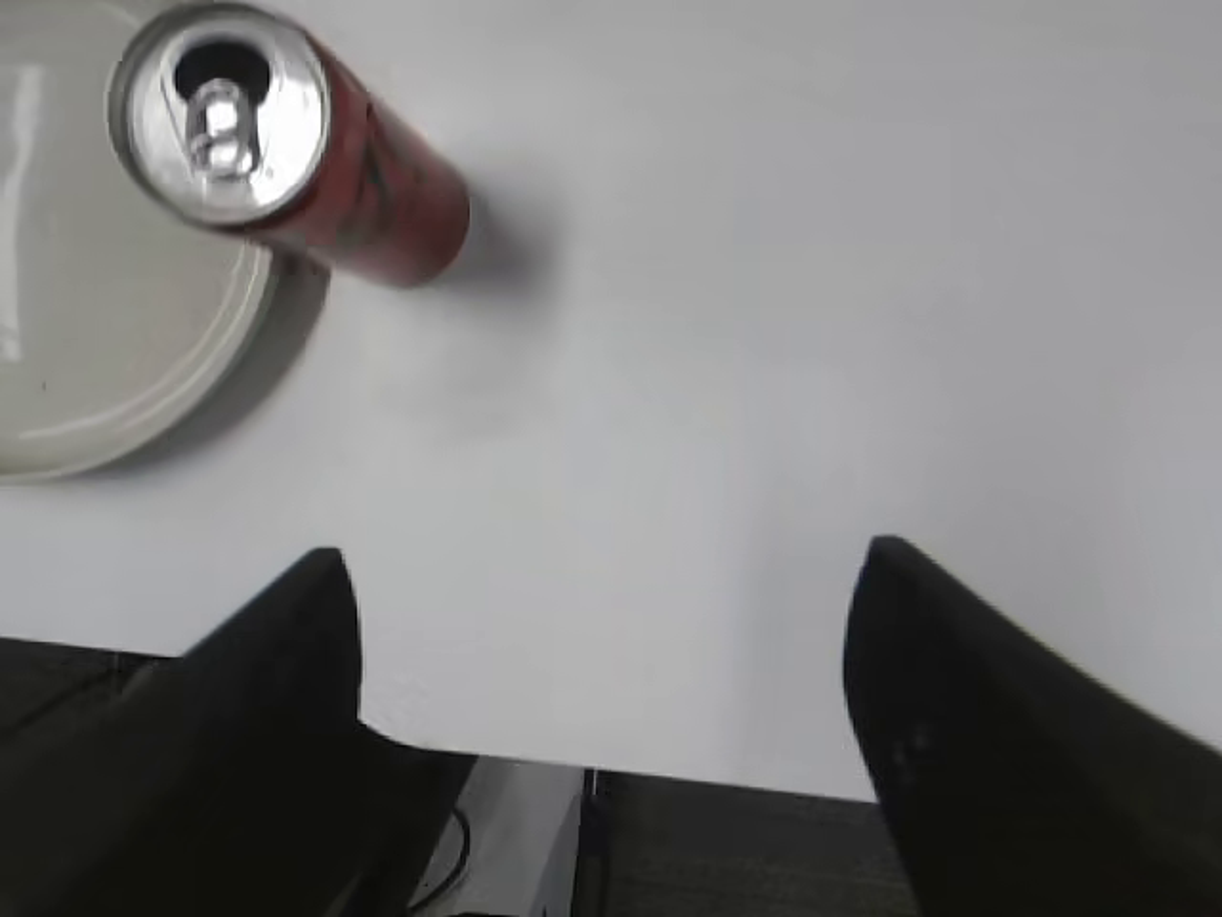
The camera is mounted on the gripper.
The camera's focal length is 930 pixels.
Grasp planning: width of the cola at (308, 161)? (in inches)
That'd be about 1.9 in.
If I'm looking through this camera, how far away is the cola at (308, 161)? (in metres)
Roughly 0.222 m from the viewpoint.
